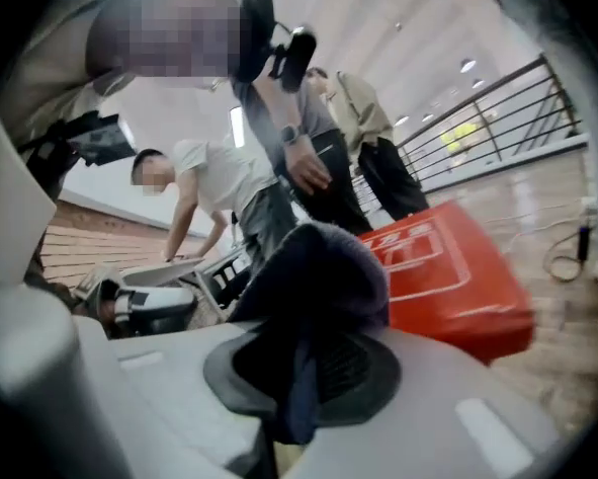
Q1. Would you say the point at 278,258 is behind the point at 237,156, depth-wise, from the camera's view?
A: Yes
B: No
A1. B

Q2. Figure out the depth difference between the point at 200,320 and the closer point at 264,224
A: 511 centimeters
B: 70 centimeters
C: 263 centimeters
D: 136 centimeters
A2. B

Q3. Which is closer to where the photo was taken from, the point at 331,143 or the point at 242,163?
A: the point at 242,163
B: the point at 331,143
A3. B

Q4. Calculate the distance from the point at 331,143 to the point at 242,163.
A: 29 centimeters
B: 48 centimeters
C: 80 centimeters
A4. B

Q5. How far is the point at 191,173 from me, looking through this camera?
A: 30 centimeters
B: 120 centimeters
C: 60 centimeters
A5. C

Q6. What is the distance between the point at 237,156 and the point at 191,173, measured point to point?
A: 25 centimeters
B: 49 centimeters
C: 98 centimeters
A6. A

